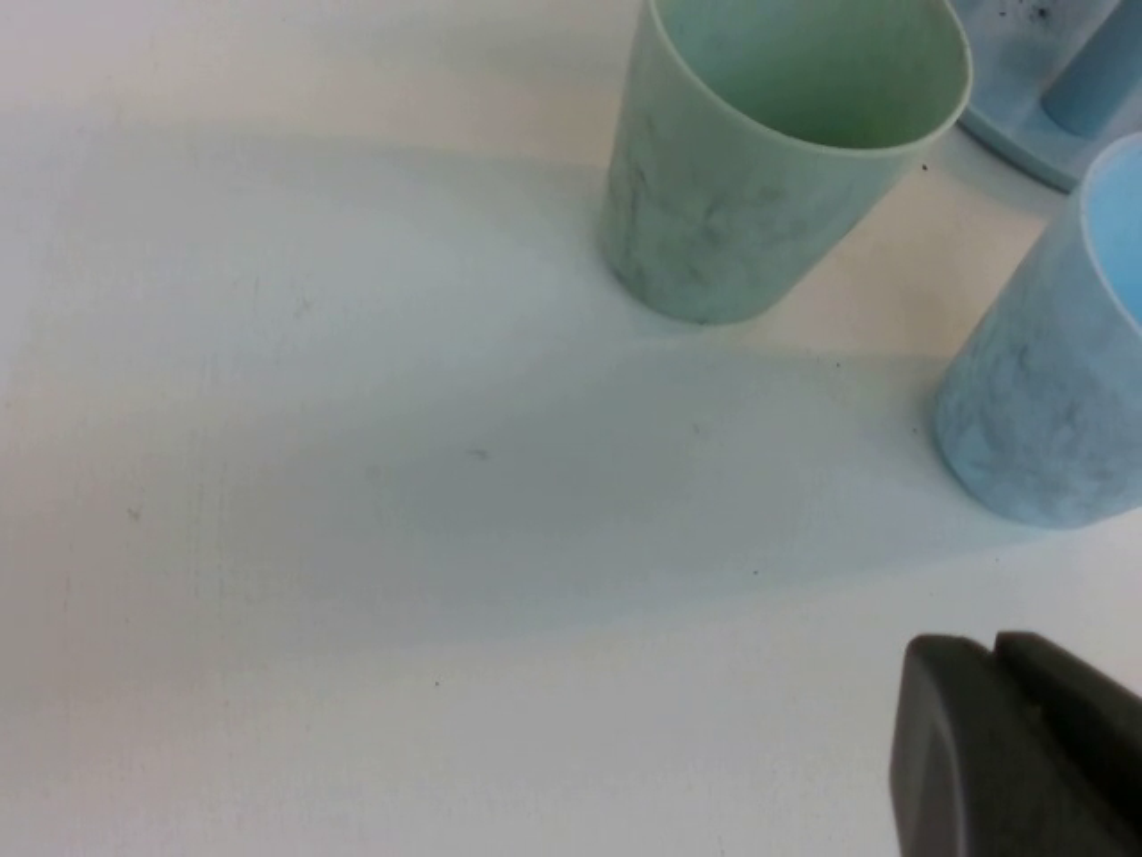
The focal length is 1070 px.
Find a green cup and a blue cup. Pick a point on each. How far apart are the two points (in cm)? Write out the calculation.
Green cup: pixel (786, 150), depth ≈ 23.7 cm
Blue cup: pixel (1062, 382), depth ≈ 25.3 cm
Difference in the image plane ≈ 8.4 cm
Depth difference = 25.3 − 23.7 = 1.6 cm
Total distance = √(difference in the image plane² + depth difference²) = √(8.4² + 1.6²) = 8.6 cm
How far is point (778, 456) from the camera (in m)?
0.30
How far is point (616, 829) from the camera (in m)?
0.24
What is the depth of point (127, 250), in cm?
29.5
